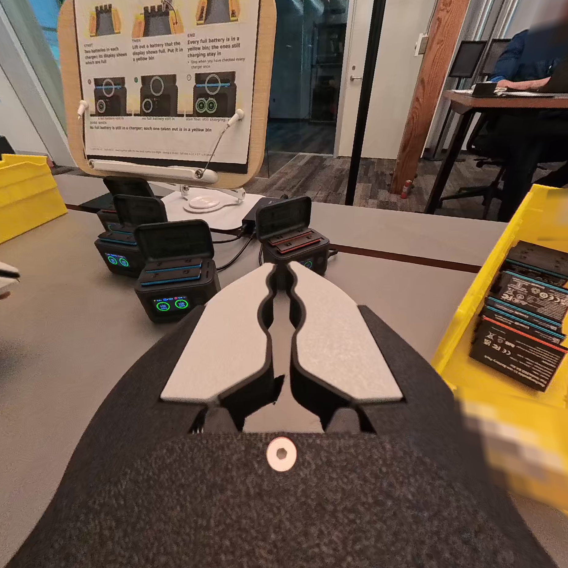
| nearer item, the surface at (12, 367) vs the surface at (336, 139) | the surface at (12, 367) |
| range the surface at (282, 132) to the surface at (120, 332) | 209.0 in |
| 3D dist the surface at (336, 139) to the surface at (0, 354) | 158.8 in |
